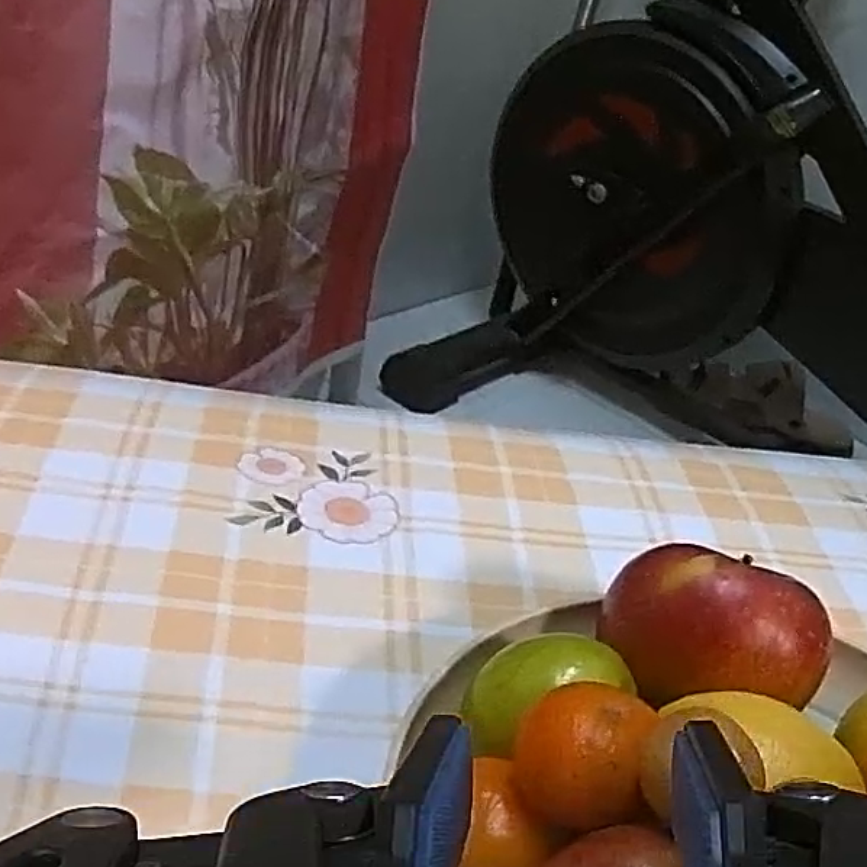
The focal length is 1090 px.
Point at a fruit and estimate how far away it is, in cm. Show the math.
Location: (687, 615)
Edges: (598, 624), (829, 627)
Span in the image = √((829 - 598)² + (627 - 624)²) = 231 px
Physical span ≈ 6.8 cm
Depth = focal length × physical span / span in the image = 1090 × 6.8 / 231 = 32.1 cm
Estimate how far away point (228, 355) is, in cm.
91.2
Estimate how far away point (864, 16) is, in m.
1.399
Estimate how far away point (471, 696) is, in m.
0.289
